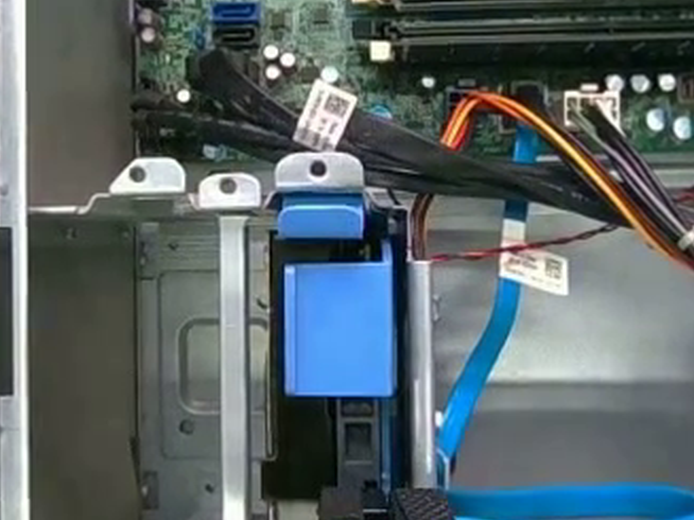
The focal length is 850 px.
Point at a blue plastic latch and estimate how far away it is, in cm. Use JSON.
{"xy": [336, 304], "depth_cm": 16.5}
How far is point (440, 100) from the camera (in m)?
0.302
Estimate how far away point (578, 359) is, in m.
0.318
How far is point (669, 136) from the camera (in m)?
0.298
